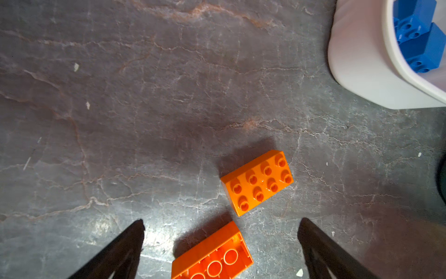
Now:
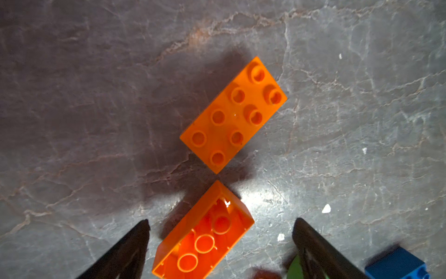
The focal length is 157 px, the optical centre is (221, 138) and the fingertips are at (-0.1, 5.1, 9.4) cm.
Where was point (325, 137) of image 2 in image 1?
[309, 214]
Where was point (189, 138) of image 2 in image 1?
[232, 186]
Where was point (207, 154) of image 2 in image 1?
[239, 201]
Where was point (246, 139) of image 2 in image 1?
[264, 199]
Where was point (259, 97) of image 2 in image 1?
[278, 175]
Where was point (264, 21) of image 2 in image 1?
[288, 129]
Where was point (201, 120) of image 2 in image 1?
[242, 178]
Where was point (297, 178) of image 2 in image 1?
[284, 239]
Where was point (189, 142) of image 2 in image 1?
[231, 189]
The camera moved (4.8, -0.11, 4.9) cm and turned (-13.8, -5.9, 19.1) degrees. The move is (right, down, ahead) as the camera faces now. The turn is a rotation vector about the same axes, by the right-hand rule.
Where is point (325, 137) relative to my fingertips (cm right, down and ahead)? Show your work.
Match in image 1: (309, 214)
Lens distortion: small, but non-square pixels can throw off triangulation
Depth ~ 13.0 cm
Right of the camera = (x - centre x) * depth / focal length = (325 - 221) * 13.0 / 157 = 8.6 cm
Down from the camera = (y - centre y) * depth / focal length = (137 - 138) * 13.0 / 157 = -0.1 cm
Offset = (right, down, depth) - fingertips = (8.6, -0.1, 13.0) - (-0.1, 5.1, 9.4) = (8.7, -5.2, 3.6) cm
Would the fingertips close on that exact spot? no
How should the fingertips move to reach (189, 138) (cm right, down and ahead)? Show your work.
Match in image 1: (232, 186)
Lens distortion: small
Without the rotation = (232, 186) rotated by (13.8, 5.9, -19.1) degrees = (256, 139)
Disparity in x = 256 - 189 = 67 px
Pixels from centre = 256 - 221 = 35 px
Depth = (focal length * move right - pixels from centre * move ahead) / disparity = (157 * 4.8 - 35 * 4.9) / 67 = (753.6 - 171.5) / 67 = 582.1 / 67 = 8.7 cm
Right of the camera = (x - centre x) * depth / focal length = (189 - 221) * 8.7 / 157 = -1.8 cm
Down from the camera = (y - centre y) * depth / focal length = (138 - 138) * 8.7 / 157 = 0.0 cm
Offset = (right, down, depth) - fingertips = (-1.8, 0.0, 8.7) - (-0.1, 5.1, 9.4) = (-1.7, -5.1, -0.7) cm
Would the fingertips close on that exact spot? no
